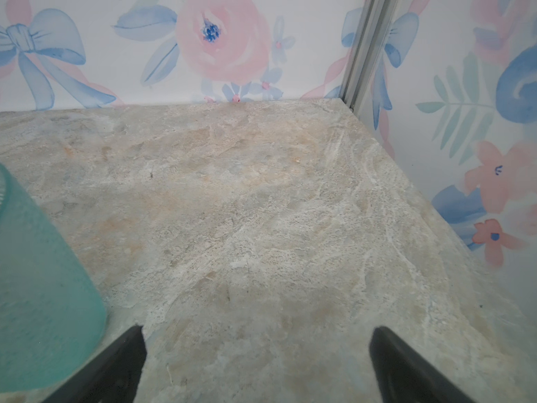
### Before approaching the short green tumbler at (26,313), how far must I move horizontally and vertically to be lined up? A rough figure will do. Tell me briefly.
0.10 meters to the left and 0.01 meters up.

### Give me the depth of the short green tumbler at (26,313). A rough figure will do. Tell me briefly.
The camera is 0.10 meters from the short green tumbler at (26,313).

